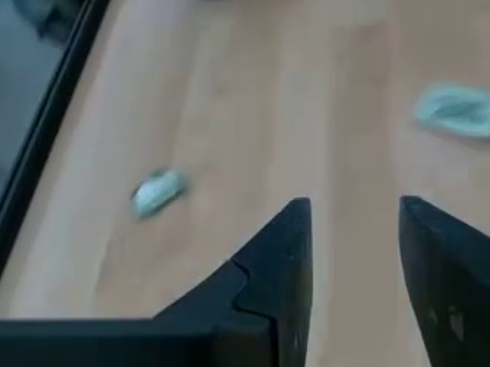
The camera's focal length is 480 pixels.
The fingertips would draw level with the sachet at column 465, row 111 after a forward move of 20.1 cm.
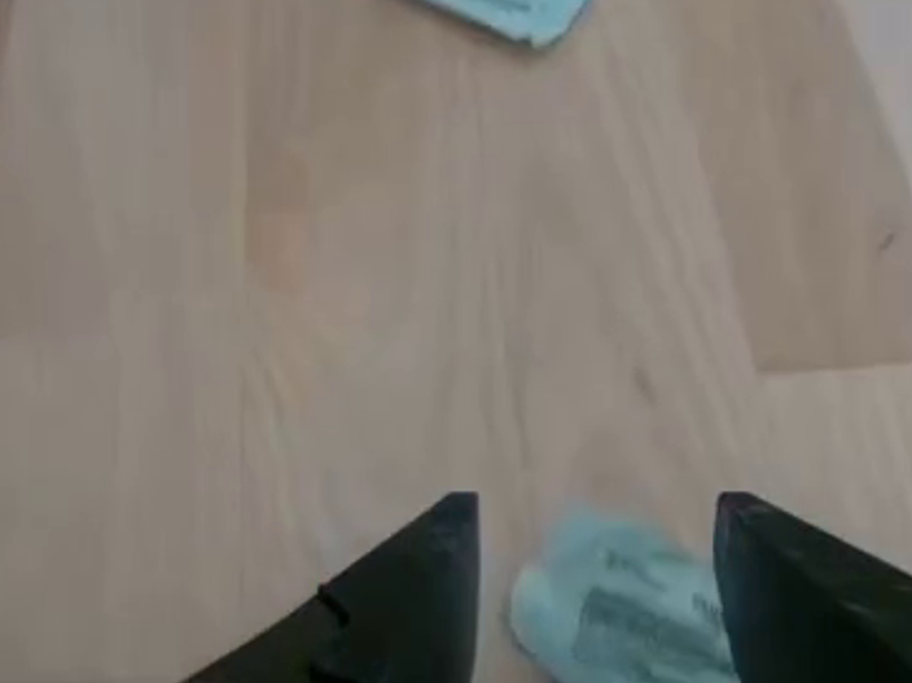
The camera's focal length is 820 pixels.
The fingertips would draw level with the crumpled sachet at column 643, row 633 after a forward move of 1.3 cm.
